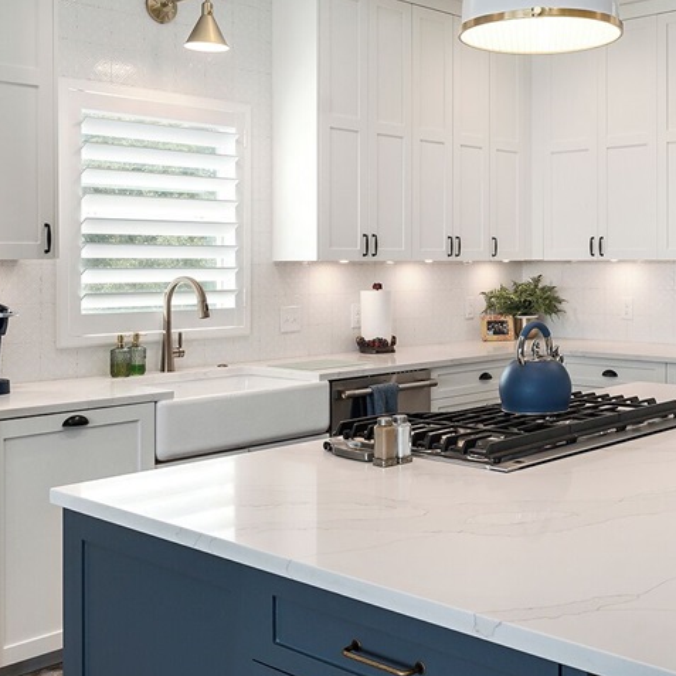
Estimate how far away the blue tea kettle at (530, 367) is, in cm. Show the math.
Endpoints: (535, 319), (535, 415)
Physical size ≈ 23.9 cm
Size in the image = 415 - 319 = 96 px
Focal length ≈ 990 px
Distance = focal length × physical size / size in the image = 990 × 23.9 / 96 = 246.5 cm
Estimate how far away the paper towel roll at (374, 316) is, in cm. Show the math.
Endpoints: (373, 288), (377, 338)
Physical size ≈ 25.0 cm
Size in the image = √((377 - 373)² + (338 - 288)²) = 50 px
Distance = focal length × physical size / size in the image = 990 × 25.0 / 50 = 495.0 cm
